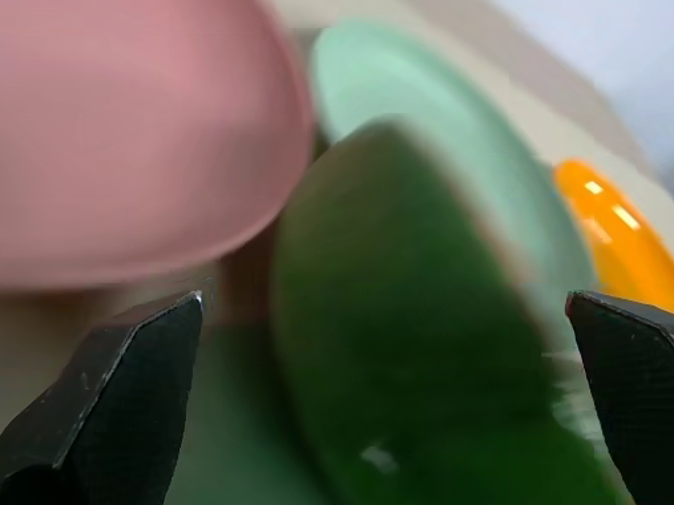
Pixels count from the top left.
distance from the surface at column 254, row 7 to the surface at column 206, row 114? 0.060 m.
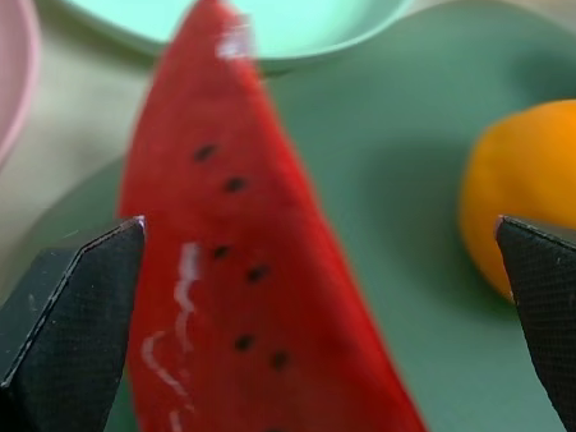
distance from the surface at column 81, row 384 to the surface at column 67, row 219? 0.099 m.
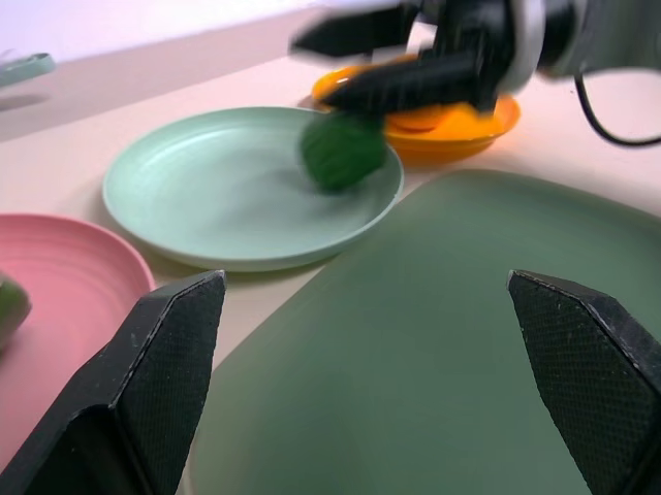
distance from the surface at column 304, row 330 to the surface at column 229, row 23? 0.706 m.
